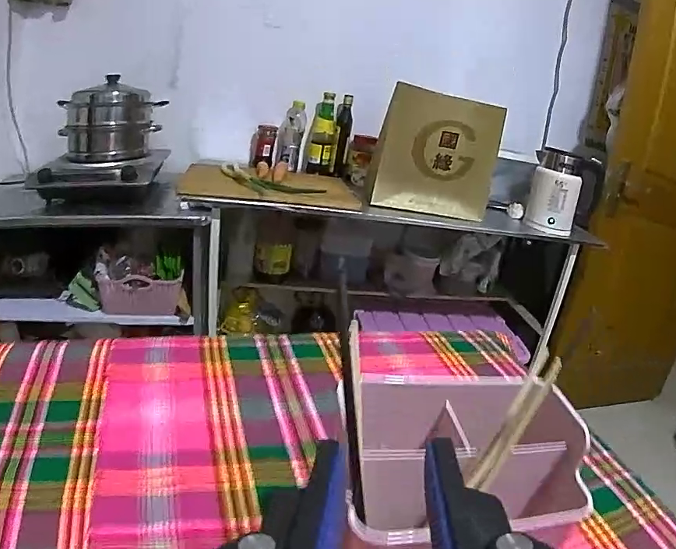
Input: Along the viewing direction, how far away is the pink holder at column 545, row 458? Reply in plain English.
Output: Relative to the camera, the pink holder at column 545, row 458 sits at a depth of 0.26 m.
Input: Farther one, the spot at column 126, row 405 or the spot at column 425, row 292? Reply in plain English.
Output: Of the spot at column 126, row 405 and the spot at column 425, row 292, the one with the larger depth is the spot at column 425, row 292.
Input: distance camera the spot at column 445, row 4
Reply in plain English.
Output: The z-distance from the camera to the spot at column 445, row 4 is 1.37 m.
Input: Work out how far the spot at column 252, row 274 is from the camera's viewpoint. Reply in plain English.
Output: The distance from the camera to the spot at column 252, row 274 is 1.47 m.
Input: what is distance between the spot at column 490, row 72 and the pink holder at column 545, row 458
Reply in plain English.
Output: The vector from the spot at column 490, row 72 to the pink holder at column 545, row 458 has a length of 1.52 m.
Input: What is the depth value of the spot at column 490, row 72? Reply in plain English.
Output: The spot at column 490, row 72 is at a depth of 1.49 m.
